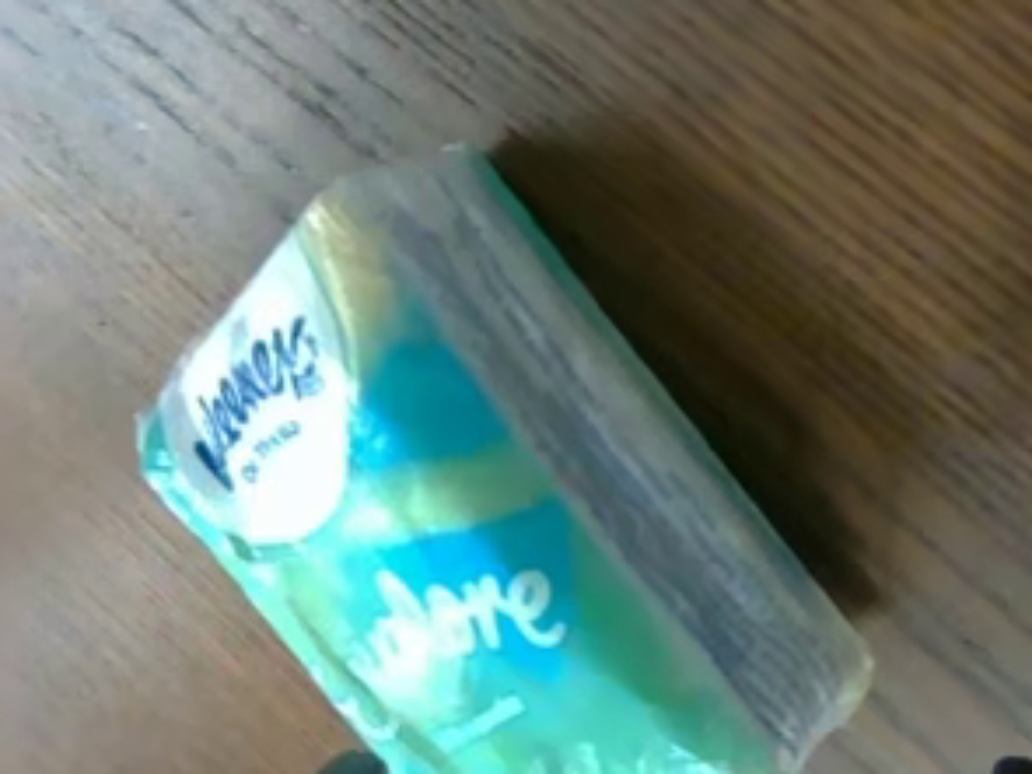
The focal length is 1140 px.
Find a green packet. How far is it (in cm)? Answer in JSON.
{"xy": [425, 457], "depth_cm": 10.7}
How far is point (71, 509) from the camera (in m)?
0.20
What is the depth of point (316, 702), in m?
0.19
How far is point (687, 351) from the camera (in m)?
0.13
